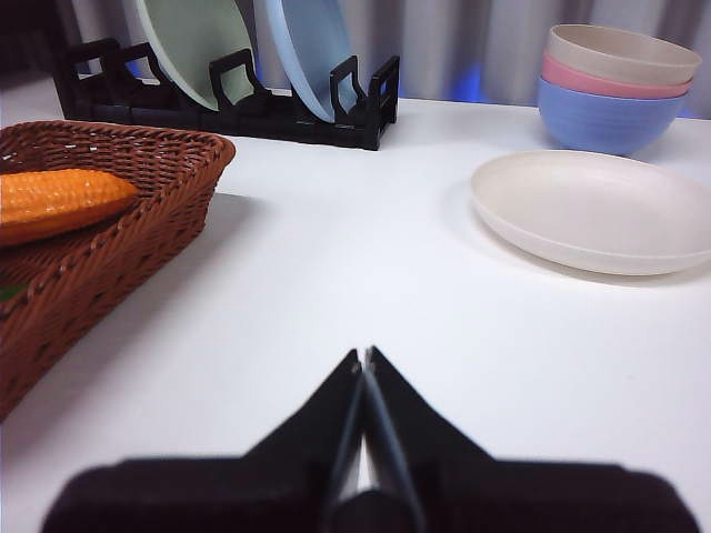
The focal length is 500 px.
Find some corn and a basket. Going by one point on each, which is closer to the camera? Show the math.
Corn: pixel (61, 200), depth: about 34.1 cm
Basket: pixel (123, 238), depth: about 27.2 cm
Depths: 27.2 < 34.1
Closer to the camera: basket
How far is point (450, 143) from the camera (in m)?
0.60
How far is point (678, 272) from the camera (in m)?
0.37
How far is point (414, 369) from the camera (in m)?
0.28
